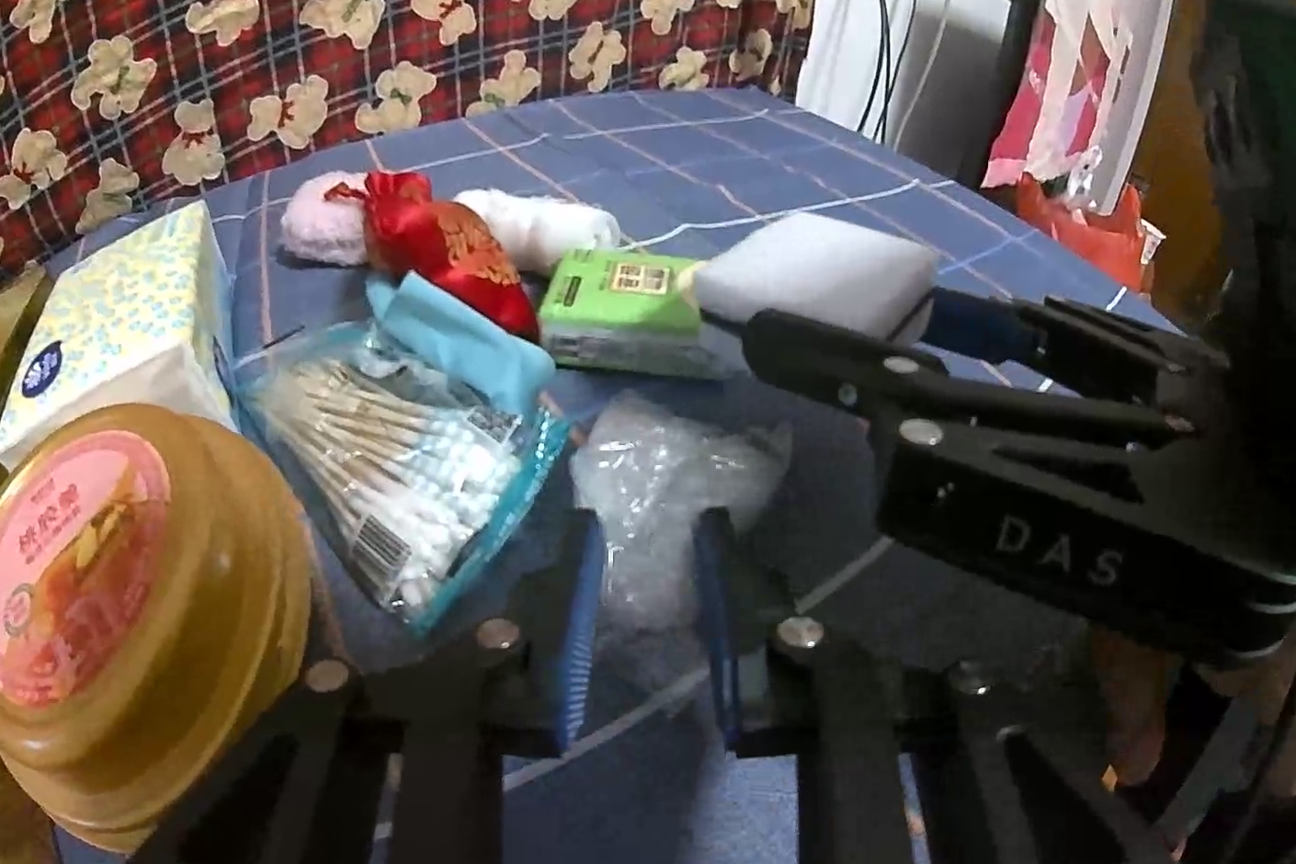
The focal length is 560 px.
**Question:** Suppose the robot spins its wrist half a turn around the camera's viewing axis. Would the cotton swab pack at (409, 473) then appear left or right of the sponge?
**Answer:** Right.

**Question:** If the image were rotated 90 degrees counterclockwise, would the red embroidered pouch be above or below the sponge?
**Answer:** Below.

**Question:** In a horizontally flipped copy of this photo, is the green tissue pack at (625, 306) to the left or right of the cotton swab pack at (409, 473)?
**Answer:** Left.

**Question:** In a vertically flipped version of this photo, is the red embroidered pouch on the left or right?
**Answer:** Left.

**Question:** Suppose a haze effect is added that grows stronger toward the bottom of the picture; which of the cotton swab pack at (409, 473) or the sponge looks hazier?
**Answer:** The cotton swab pack.

